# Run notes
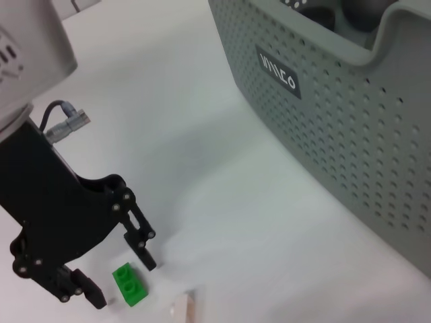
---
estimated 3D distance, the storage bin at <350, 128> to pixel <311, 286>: 11.9 centimeters.
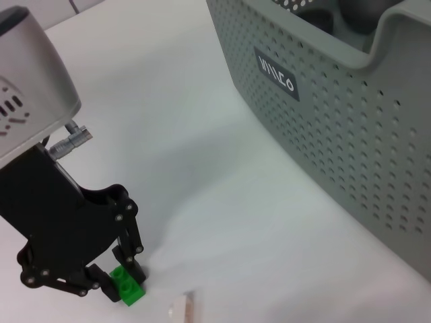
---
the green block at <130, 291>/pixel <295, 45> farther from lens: The green block at <130, 291>.
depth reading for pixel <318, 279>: 28.9 centimeters.
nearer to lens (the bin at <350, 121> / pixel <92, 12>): The bin at <350, 121>.
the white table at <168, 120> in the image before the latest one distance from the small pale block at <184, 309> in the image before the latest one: 22.0 centimeters.
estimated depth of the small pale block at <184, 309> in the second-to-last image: 29.6 centimeters.
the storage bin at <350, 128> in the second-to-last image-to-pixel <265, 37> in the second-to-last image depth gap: 4.2 centimeters.
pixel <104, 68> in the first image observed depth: 56.4 centimeters.
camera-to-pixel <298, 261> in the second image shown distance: 30.2 centimeters.
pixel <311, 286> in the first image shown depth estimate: 28.6 centimeters.
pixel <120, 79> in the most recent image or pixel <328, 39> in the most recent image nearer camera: Pixel <328, 39> in the most recent image.
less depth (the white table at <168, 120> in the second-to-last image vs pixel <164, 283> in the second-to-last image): Pixel <164, 283> in the second-to-last image.
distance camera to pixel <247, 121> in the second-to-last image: 41.2 centimeters.
